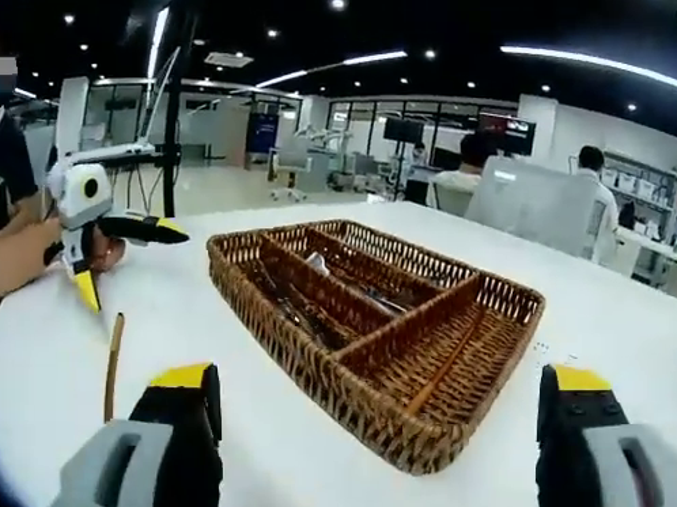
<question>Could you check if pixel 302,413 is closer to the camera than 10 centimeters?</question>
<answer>nope</answer>
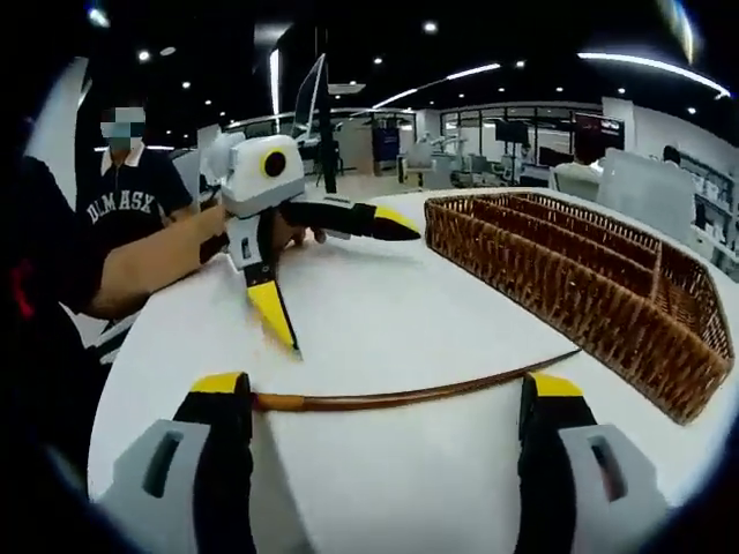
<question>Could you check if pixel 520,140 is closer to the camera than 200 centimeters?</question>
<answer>nope</answer>
